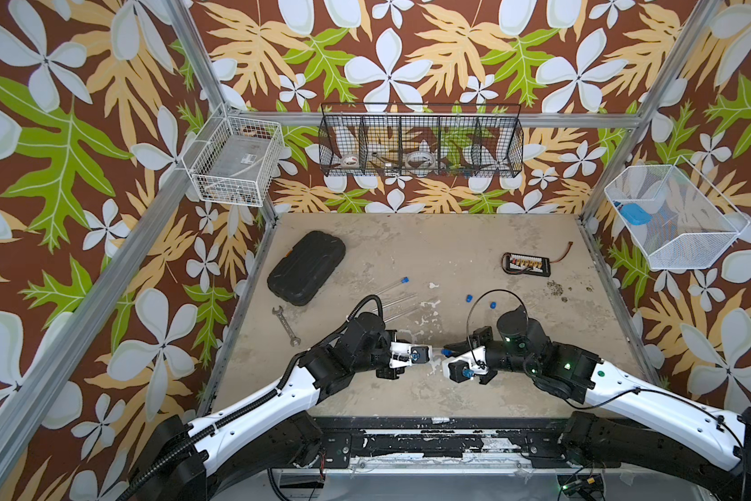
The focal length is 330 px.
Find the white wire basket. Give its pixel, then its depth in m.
(235, 161), 0.873 m
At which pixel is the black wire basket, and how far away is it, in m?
(453, 140), 1.004 m
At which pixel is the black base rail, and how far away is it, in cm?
(512, 443), 76.8 cm
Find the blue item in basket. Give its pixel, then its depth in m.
(636, 215), 0.868 m
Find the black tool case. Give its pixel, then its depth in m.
(307, 268), 1.005 m
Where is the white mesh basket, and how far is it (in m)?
(656, 204), 0.899 m
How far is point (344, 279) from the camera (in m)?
1.06
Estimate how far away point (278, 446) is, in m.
0.59
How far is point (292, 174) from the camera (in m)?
1.12
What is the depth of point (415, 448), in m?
0.76
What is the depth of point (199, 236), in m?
0.85
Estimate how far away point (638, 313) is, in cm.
99.0
